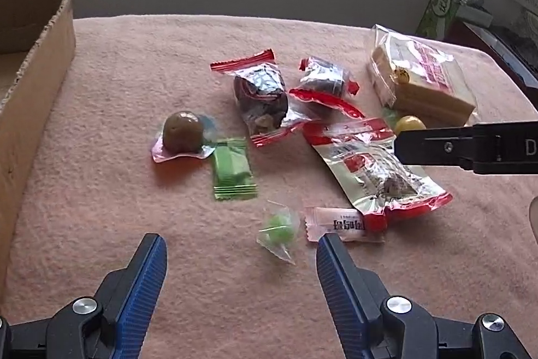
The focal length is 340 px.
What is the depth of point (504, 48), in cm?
73.4
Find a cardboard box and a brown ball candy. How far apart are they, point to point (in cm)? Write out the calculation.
Cardboard box: at (0, 50), depth ≈ 23.8 cm
Brown ball candy: at (182, 129), depth ≈ 19.7 cm
Difference in the image plane ≈ 20.1 cm
Depth difference = 23.8 - 19.7 = 4.1 cm
Total distance = √(difference in the image plane² + depth difference²) = √(20.1² + 4.1²) = 20.5 cm
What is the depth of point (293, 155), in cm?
21.7
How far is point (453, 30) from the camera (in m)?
0.764
